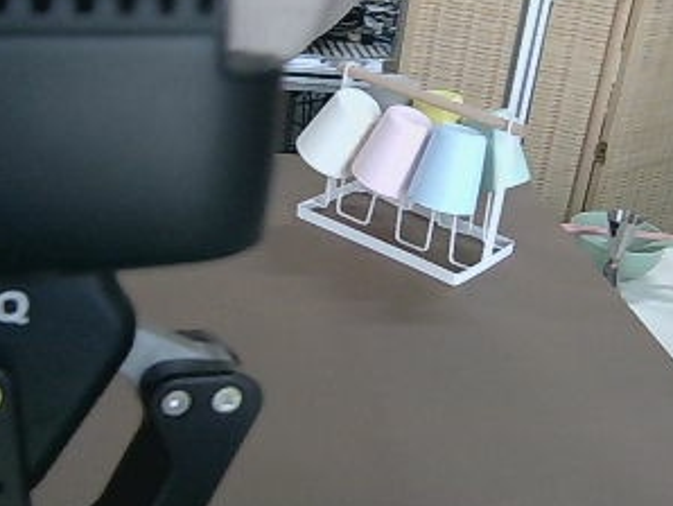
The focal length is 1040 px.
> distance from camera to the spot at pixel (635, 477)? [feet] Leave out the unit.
2.8
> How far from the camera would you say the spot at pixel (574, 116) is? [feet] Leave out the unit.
6.2
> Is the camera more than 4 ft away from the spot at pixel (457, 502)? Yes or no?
no
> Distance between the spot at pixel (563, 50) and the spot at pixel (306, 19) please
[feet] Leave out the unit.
1.6
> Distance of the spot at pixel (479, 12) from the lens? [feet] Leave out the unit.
6.2
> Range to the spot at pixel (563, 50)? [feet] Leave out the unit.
6.0
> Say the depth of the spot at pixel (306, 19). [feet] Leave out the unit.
6.3
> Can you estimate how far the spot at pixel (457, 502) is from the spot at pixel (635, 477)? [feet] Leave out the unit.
0.5
